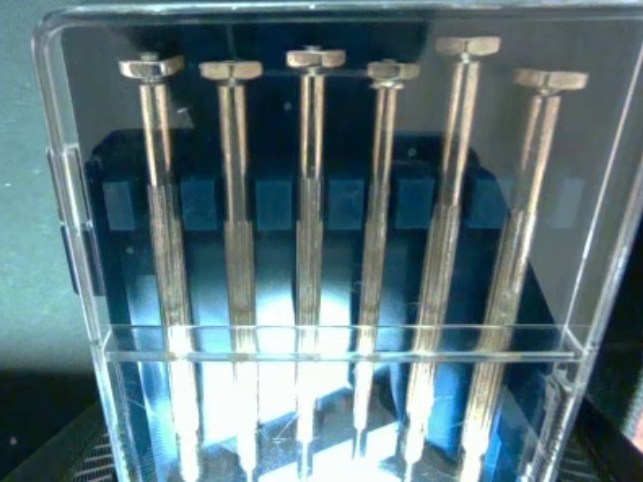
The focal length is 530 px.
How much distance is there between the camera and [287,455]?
0.265 ft

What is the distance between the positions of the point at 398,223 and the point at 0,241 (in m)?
0.139

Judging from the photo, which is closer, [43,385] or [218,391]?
[218,391]

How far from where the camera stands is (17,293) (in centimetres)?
16.2

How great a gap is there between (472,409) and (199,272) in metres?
0.045

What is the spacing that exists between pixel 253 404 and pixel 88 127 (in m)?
0.045

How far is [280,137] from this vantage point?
0.213 feet

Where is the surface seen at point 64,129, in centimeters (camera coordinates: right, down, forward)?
(-3.2, -1.4, 6.2)

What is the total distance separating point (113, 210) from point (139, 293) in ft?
0.040

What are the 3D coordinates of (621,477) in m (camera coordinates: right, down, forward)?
(0.037, 0.029, 0.069)

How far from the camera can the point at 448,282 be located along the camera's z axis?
7.2 cm

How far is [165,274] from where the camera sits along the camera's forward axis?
69 millimetres

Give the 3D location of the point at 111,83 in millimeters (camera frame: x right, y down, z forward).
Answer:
(-25, -19, 61)

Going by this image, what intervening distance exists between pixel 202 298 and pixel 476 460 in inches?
1.91

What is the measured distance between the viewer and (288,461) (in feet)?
0.267

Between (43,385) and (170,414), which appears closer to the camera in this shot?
(170,414)

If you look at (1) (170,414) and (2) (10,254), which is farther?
(2) (10,254)

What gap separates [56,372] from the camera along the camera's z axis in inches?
6.84

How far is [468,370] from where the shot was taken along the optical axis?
7.7cm

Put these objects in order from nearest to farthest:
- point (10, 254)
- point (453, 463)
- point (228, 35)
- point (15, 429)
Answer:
point (228, 35)
point (453, 463)
point (10, 254)
point (15, 429)

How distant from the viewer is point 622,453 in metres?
0.073

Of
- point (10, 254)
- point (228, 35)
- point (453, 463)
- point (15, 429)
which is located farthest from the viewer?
point (15, 429)
